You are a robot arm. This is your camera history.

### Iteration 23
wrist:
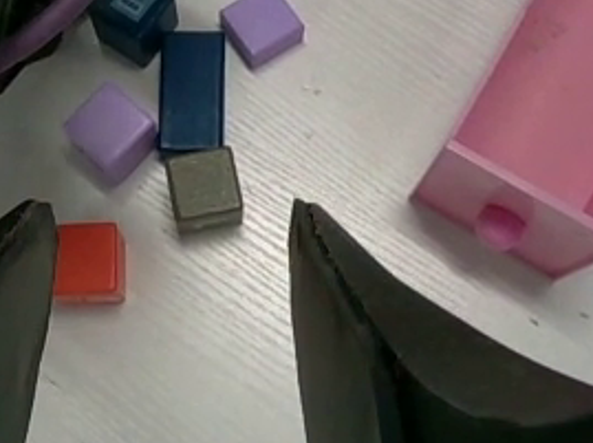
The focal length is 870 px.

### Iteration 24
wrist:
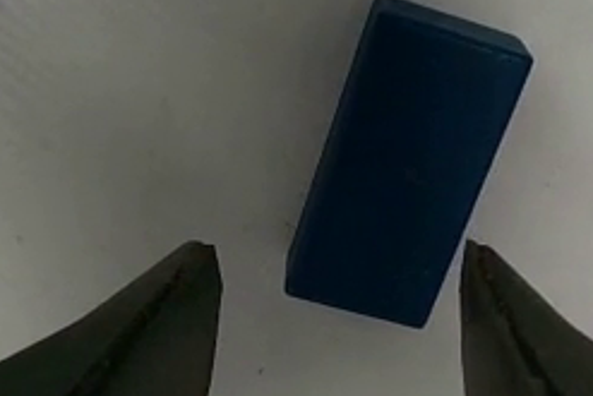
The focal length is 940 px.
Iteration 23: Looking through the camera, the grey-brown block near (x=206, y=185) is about 36.8 cm away.
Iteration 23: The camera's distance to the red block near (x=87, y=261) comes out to 35.6 cm.
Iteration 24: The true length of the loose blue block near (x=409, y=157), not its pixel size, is 6.1 cm.
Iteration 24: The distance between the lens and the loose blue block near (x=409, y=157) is 17.5 cm.
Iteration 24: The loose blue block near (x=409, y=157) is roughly 3.1 cm across.
